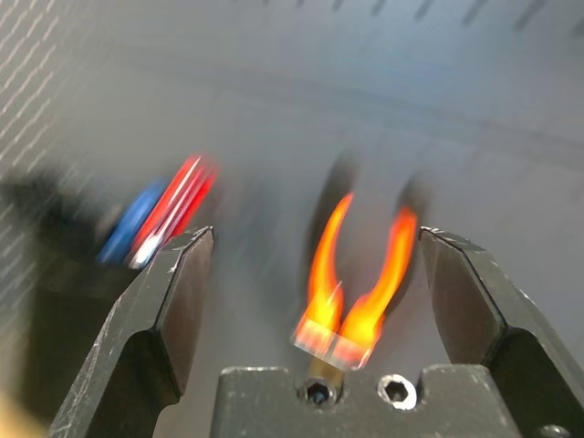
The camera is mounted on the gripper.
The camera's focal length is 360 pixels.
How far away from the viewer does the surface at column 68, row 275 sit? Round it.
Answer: 20 centimeters from the camera.
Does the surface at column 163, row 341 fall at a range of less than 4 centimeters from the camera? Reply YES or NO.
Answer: NO
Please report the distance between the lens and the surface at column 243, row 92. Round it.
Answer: Maybe 25 centimeters.
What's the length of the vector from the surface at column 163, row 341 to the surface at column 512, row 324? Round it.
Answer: 8 centimeters or so.
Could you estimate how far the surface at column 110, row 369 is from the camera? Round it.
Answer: Looks like 7 centimeters.
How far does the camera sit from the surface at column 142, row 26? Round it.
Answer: Somewhere near 29 centimeters.
